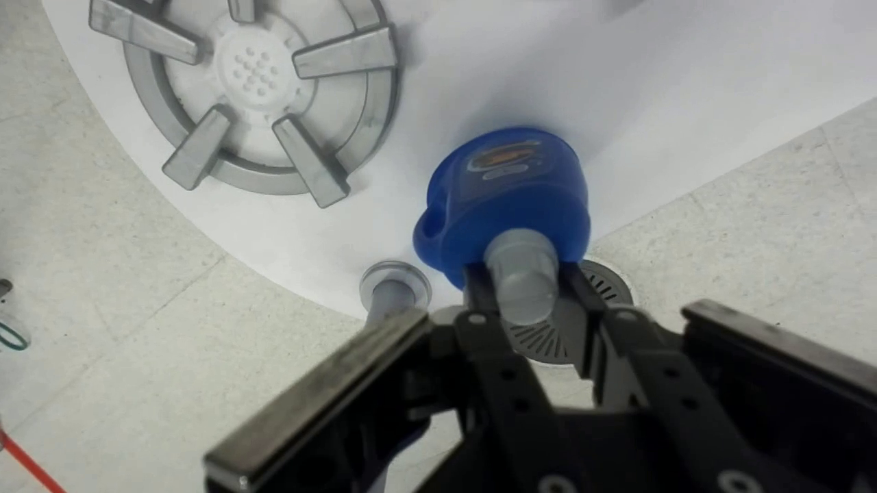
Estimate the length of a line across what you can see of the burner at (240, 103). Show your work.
True size ≈ 12.7 cm
Opposite edges: (142, 103), (394, 103)
Size in pixels = 394 − 142 = 252 px
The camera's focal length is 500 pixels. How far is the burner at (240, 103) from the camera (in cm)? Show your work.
Depth = focal length × true size / size in pixels = 500 × 12.7 / 252 = 25.2 cm
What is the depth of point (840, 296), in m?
0.78
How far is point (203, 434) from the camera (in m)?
1.10
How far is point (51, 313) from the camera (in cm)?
95.5
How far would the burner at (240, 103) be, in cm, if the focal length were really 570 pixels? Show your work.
Depth = focal length × true size / size in pixels = 570 × 12.7 / 252 = 28.7 cm
